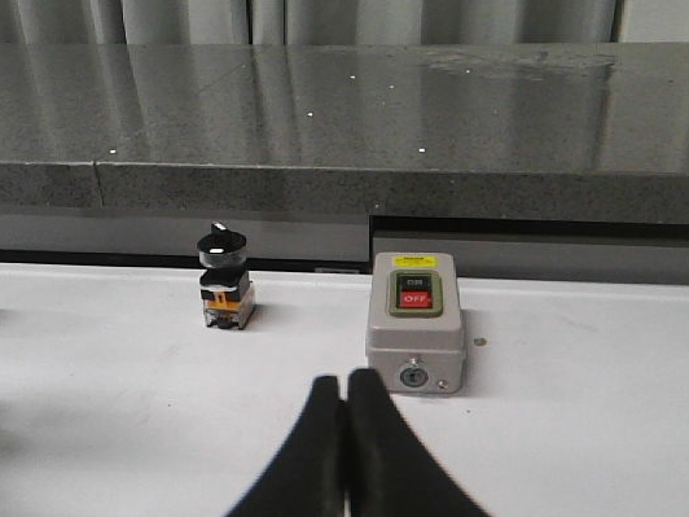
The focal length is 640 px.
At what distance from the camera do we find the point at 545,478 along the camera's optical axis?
338mm

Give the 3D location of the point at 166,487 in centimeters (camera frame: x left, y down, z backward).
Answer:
(9.3, 12.0, -33.9)

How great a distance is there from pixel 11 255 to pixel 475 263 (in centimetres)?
41.2

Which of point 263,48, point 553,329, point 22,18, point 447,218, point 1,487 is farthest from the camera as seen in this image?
point 22,18

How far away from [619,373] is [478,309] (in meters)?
0.11

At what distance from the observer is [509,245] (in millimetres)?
519

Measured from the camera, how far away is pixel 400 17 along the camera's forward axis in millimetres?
1048

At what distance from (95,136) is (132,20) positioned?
0.59m

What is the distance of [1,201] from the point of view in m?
0.53

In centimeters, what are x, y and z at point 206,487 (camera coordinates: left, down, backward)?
(7.2, 12.0, -33.8)

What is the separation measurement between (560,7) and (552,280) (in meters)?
0.68

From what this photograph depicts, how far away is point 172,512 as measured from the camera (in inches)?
12.76

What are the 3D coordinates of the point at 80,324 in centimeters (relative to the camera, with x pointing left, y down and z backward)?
(19.6, 4.9, -47.7)

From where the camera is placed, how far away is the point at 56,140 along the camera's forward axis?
22.56 inches

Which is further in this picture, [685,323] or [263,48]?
[263,48]

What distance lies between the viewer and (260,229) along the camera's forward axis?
1.767 feet

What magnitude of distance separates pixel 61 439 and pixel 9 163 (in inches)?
10.04

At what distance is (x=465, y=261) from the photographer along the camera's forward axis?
53.0cm

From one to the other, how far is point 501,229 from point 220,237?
0.739ft

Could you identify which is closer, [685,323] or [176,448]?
[176,448]

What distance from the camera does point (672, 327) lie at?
1.518 feet

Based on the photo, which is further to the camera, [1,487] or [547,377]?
[547,377]

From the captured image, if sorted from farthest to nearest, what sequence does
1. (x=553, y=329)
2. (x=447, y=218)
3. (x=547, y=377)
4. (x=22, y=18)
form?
(x=22, y=18) → (x=447, y=218) → (x=553, y=329) → (x=547, y=377)
